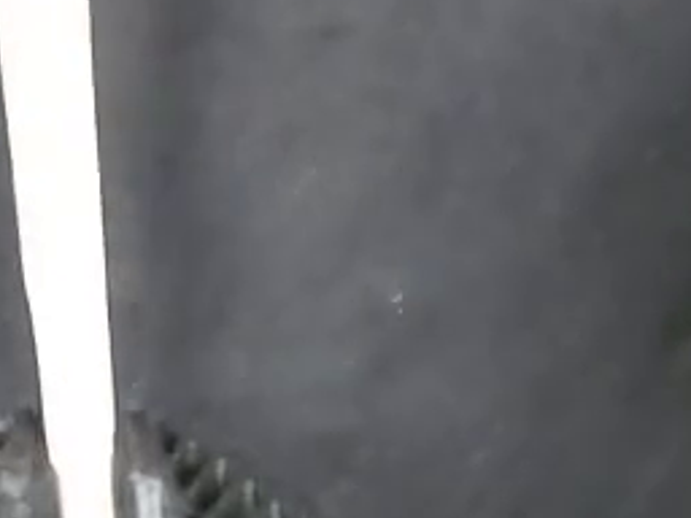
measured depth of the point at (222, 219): 13 centimeters
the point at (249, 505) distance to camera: 11 centimeters
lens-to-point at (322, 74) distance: 12 centimeters
